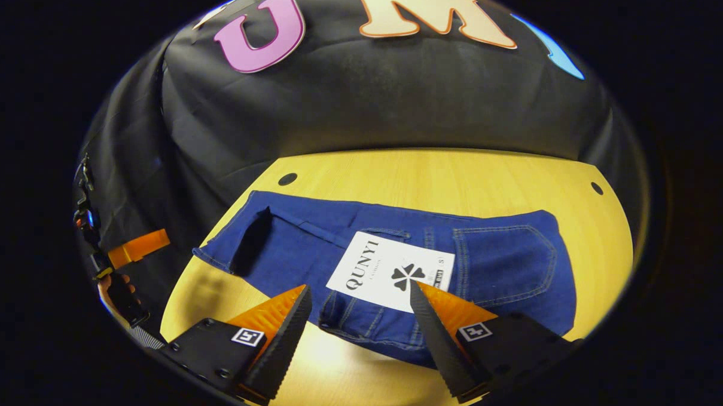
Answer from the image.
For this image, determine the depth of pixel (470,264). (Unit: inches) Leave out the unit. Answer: 7
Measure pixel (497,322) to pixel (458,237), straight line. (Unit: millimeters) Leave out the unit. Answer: 178
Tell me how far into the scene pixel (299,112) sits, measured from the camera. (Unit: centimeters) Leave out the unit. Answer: 45
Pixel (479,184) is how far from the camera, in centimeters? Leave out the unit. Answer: 35
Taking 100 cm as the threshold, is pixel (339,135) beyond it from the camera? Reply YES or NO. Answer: NO
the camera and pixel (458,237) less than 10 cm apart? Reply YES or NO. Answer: NO
